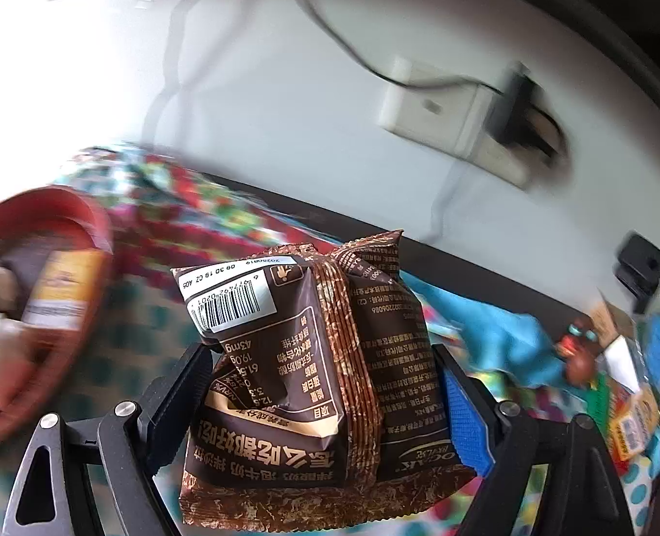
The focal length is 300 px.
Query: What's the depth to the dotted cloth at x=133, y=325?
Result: 0.192 meters
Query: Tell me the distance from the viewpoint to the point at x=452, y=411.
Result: 0.083 meters
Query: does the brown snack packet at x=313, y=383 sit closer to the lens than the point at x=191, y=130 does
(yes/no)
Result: yes
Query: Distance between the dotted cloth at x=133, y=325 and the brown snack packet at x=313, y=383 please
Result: 0.182 meters
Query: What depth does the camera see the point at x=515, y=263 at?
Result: 0.345 meters
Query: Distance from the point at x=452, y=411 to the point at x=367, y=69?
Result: 0.306 meters
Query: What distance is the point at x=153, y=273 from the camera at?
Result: 0.236 meters
